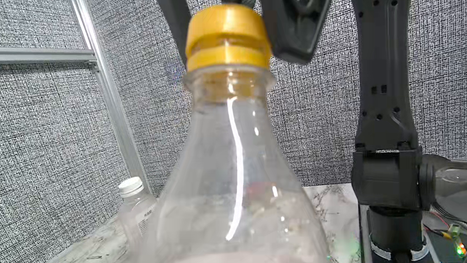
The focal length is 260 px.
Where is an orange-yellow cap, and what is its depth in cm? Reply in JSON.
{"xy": [226, 30], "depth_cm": 7.4}
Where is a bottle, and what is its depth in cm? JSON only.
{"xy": [137, 207], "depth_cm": 45.1}
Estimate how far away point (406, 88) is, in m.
0.29
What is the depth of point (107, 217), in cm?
78.1
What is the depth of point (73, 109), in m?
0.73
